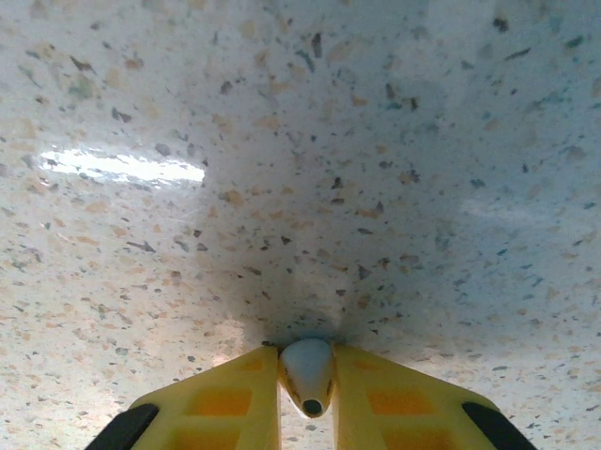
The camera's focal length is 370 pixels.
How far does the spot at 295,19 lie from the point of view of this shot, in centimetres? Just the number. 4.8
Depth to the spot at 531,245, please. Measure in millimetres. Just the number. 69
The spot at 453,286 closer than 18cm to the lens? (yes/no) Yes.
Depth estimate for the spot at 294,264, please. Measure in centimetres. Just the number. 7.4
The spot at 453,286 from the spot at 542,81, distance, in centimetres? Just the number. 4.1
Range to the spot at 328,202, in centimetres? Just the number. 6.5
